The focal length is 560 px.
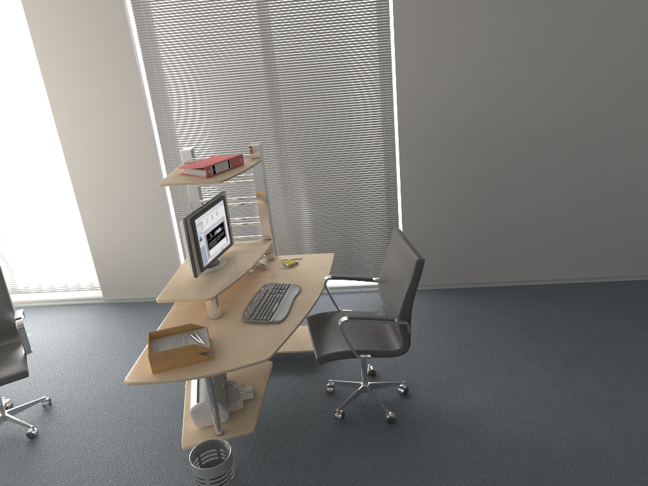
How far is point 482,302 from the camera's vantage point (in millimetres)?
4626

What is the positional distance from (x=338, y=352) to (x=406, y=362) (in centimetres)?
94

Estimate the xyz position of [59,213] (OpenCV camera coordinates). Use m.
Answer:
(-2.36, -0.26, 5.02)

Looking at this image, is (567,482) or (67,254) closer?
(567,482)

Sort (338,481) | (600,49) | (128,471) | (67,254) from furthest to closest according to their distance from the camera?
(67,254), (600,49), (128,471), (338,481)

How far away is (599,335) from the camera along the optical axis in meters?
4.03

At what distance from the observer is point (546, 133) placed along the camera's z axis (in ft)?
14.2

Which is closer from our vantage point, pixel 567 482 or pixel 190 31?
pixel 567 482

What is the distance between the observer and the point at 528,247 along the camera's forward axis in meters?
4.72

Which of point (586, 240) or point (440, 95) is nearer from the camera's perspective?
point (440, 95)

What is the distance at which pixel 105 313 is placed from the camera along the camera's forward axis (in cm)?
506

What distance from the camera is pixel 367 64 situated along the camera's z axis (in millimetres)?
4317

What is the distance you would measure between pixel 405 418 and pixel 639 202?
2683mm

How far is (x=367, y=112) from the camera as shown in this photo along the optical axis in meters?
4.46

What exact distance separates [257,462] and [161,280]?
7.90 ft

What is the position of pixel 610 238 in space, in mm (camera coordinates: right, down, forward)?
(2363, -34, 4631)

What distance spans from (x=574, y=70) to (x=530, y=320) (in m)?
1.89

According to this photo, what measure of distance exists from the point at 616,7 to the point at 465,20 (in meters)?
1.05

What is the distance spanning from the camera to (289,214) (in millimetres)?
4852

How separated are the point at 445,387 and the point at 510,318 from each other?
3.35ft

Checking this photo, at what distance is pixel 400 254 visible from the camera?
3.28 m

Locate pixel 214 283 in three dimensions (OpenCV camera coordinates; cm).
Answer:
(-66, 24, 337)

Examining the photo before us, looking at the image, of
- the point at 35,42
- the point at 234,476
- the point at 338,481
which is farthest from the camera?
the point at 35,42
